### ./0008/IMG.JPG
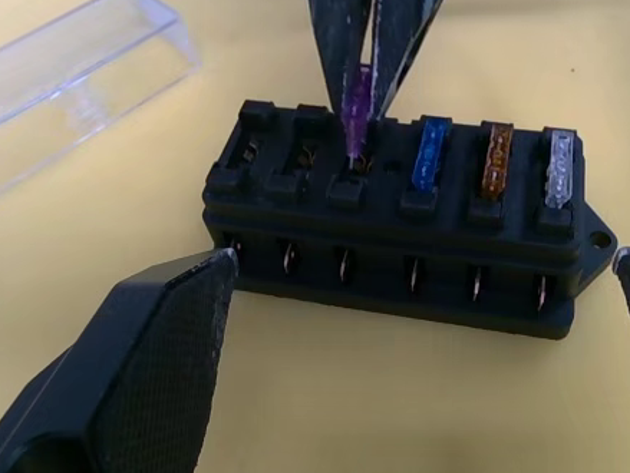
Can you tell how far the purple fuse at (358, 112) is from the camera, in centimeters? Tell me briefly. Approximately 13 centimetres.
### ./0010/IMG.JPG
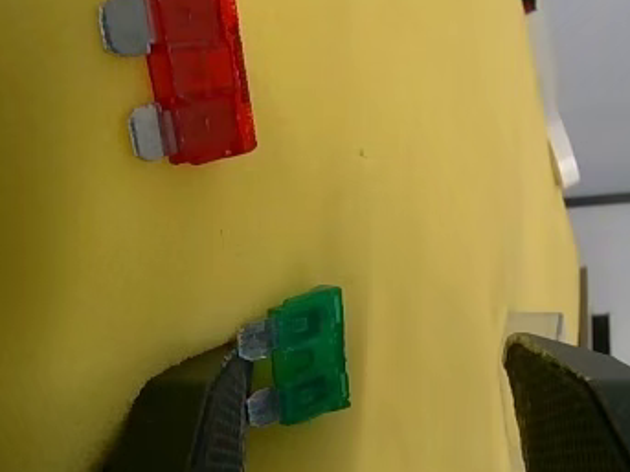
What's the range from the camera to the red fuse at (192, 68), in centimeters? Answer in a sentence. The red fuse at (192, 68) sits about 9 centimetres away.
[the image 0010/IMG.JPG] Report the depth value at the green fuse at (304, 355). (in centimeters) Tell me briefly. Roughly 10 centimetres.
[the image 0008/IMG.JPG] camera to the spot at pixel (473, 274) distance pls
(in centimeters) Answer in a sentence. The depth is 14 centimetres.
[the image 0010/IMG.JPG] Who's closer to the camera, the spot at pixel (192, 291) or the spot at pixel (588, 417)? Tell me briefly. Closer: the spot at pixel (588, 417)
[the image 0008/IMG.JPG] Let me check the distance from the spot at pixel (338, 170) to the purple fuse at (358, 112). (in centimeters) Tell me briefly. Close to 2 centimetres.
